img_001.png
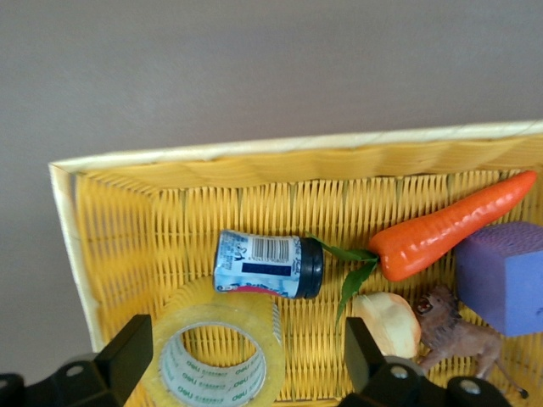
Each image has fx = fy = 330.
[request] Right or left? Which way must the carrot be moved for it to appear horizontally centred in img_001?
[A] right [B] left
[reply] B
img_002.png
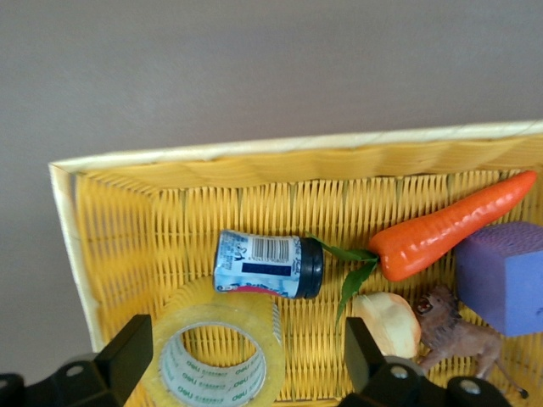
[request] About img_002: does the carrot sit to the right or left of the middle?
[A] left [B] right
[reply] B
